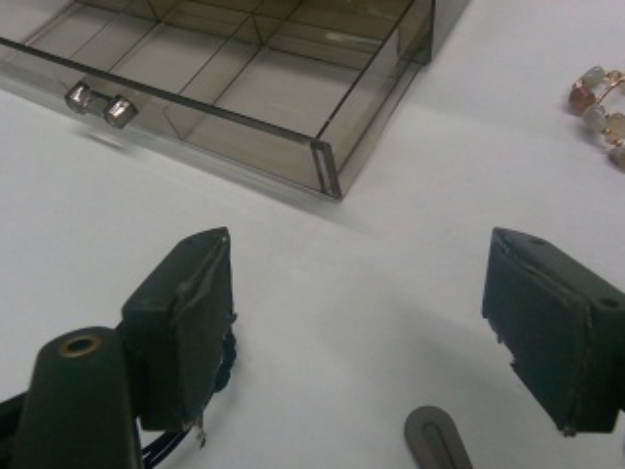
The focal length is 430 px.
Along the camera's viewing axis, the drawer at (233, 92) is 20 centimeters out.
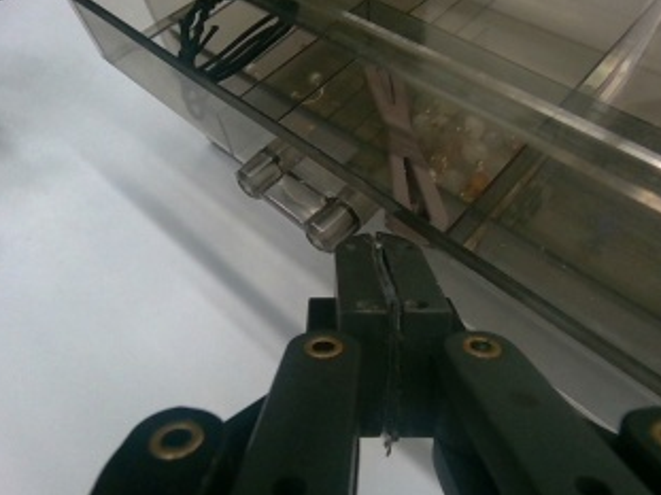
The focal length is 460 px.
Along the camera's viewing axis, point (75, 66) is 29 centimeters out.
